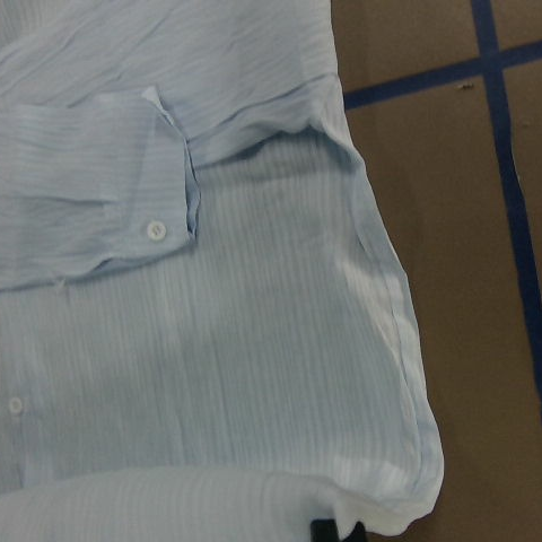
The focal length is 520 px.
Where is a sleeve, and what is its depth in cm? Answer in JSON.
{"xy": [49, 194], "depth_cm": 36.0}
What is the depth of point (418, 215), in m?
0.292
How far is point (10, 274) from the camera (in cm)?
37.0
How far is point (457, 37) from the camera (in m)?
0.288
